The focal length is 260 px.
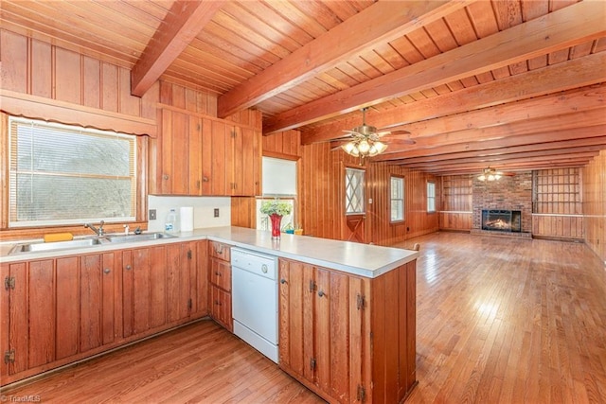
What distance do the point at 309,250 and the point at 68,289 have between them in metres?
1.93

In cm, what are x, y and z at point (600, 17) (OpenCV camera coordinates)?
(187, -116, 160)

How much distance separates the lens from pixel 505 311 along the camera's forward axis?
10.1 ft

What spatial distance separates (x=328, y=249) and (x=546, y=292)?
3.82 meters

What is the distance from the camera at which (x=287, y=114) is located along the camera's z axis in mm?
3738

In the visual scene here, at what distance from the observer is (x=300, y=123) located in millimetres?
3582

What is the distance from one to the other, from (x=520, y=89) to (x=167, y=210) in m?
4.11

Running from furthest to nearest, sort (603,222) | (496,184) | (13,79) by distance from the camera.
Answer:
(496,184)
(603,222)
(13,79)

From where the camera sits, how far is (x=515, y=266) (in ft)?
16.9

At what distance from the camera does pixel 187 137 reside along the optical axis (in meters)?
2.98

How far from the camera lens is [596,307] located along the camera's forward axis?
3143mm

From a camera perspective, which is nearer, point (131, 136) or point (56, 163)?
point (56, 163)

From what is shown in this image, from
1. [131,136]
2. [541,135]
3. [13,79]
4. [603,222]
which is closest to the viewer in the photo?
[13,79]

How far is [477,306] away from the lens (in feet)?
10.7

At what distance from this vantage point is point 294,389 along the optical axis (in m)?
1.84

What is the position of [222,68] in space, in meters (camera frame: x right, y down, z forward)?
(-0.81, -1.34, 2.56)

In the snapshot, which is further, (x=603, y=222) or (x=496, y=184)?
(x=496, y=184)

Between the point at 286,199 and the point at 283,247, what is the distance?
2.55m

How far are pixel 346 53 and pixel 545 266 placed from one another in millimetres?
6151

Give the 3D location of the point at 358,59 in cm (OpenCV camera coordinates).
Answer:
(51, -133, 237)

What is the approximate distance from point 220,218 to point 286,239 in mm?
1515

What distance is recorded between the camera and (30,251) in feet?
6.86

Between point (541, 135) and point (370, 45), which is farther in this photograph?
point (541, 135)
